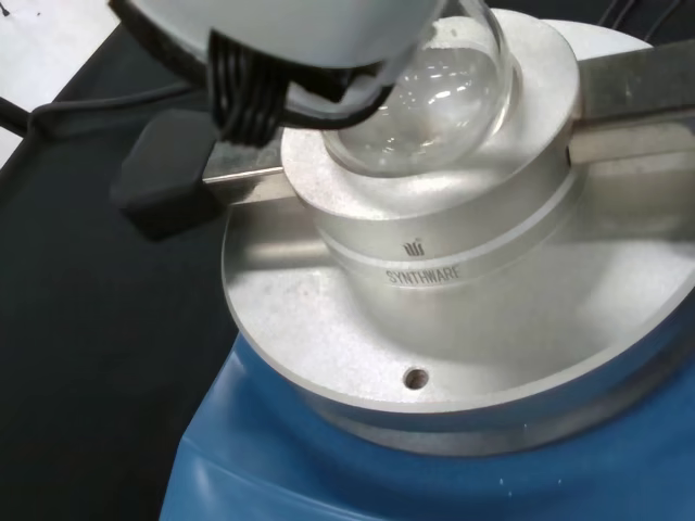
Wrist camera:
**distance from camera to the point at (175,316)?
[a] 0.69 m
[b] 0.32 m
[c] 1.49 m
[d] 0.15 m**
b

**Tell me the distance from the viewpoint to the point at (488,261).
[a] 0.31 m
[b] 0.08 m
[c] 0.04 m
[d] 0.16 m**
d

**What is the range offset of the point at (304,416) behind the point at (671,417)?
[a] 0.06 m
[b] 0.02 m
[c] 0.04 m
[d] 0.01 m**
c

